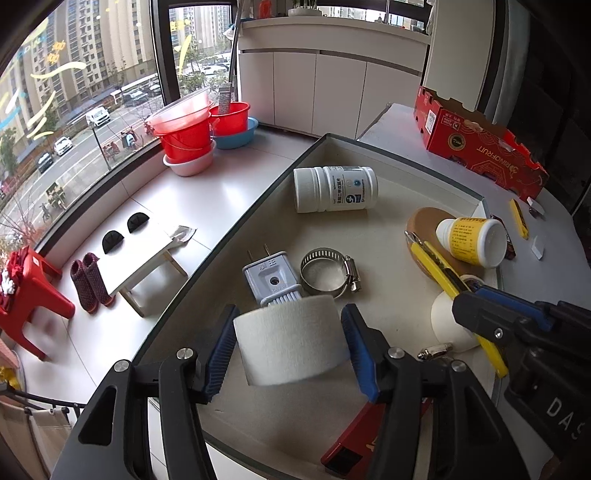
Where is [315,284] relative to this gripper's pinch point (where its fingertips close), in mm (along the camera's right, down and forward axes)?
(18, -12, 24)

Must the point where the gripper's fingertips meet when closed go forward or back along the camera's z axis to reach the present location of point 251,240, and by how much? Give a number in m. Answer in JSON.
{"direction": "forward", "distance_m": 0.033}

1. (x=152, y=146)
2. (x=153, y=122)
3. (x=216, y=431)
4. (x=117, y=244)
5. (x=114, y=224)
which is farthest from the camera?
(x=152, y=146)

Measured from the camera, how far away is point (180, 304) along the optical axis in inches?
4.47

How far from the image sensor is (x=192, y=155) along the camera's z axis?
3.456 ft

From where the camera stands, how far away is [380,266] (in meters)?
0.164

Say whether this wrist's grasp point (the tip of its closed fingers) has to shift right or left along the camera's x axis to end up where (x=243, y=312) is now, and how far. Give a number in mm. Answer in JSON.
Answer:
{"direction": "left", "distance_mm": 30}

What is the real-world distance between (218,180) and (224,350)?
1162 mm

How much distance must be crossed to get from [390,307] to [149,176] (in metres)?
1.437

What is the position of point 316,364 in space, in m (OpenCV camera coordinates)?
(0.009, 0.039, 0.071)

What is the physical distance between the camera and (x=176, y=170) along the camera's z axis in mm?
1102

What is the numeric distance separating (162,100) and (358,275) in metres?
1.508

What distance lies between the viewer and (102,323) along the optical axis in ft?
2.059

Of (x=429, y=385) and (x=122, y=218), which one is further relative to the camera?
(x=122, y=218)

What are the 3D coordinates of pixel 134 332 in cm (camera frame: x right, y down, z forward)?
(-54.8, 28.4, 62.7)

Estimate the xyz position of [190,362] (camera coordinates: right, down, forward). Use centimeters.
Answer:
(-3.6, 4.0, 7.0)

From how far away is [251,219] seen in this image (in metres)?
0.157

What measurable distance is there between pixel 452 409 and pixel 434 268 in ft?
0.312

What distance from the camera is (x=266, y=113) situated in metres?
1.340

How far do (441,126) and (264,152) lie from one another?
116.1 cm

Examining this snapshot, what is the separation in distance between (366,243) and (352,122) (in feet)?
3.963

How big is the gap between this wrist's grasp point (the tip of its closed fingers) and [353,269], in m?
0.051

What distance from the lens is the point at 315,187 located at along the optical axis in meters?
0.169

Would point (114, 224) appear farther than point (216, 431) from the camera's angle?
Yes

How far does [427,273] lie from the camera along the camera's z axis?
0.154 metres

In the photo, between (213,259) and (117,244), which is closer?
(213,259)

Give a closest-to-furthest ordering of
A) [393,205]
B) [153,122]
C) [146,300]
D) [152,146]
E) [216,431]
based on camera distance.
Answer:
1. [216,431]
2. [393,205]
3. [146,300]
4. [153,122]
5. [152,146]
